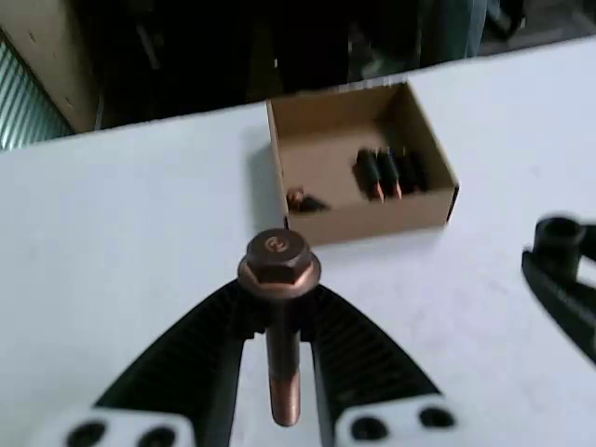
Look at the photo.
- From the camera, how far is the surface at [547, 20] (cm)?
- Its depth is about 168.6 cm.
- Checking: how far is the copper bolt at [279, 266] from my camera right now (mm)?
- Around 111 mm.
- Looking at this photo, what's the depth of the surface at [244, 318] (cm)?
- It's roughly 11.1 cm from the lens.
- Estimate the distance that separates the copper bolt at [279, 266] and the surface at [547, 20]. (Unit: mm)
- approx 2043 mm
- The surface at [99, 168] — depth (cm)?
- 46.6 cm, roughly.
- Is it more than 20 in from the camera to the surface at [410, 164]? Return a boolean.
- False
